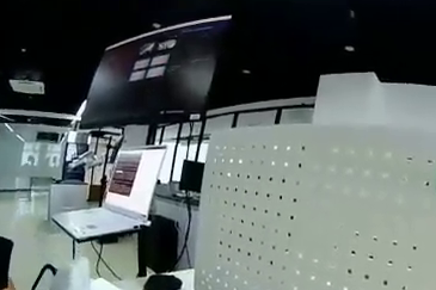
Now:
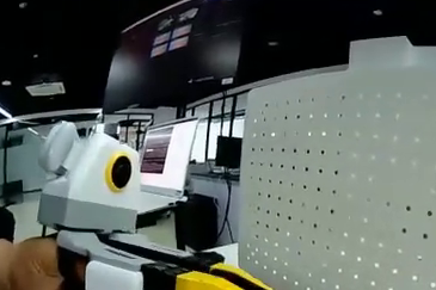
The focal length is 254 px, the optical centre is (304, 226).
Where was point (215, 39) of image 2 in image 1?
[190, 70]
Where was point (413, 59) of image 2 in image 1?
[379, 97]
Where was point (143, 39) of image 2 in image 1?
[125, 62]
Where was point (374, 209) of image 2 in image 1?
[323, 251]
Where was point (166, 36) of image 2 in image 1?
[146, 62]
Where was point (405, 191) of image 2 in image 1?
[350, 237]
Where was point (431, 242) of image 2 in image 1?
[373, 282]
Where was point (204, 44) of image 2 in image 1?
[179, 74]
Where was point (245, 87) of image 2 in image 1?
[214, 112]
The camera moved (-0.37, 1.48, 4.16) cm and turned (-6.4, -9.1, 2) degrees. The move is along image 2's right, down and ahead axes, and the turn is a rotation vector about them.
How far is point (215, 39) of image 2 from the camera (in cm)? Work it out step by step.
Same point in image 1: (190, 70)
Lens distortion: too large to triangulate
Depth by eye: about 49.6 cm
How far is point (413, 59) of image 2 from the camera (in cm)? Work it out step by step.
Same point in image 1: (379, 97)
Lens distortion: too large to triangulate
Depth by eye: about 219.3 cm
